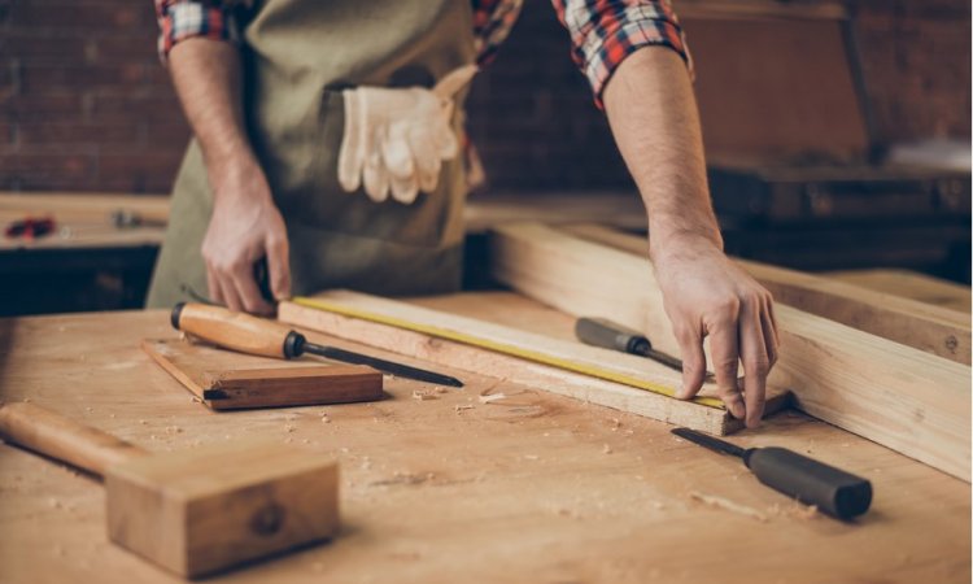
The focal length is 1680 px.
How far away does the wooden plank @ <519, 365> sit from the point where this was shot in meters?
around 1.70 metres
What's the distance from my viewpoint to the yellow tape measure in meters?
around 1.73 metres
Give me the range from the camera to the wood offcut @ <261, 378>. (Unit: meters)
around 1.57 metres
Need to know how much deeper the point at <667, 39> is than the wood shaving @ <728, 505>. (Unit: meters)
around 0.48 metres
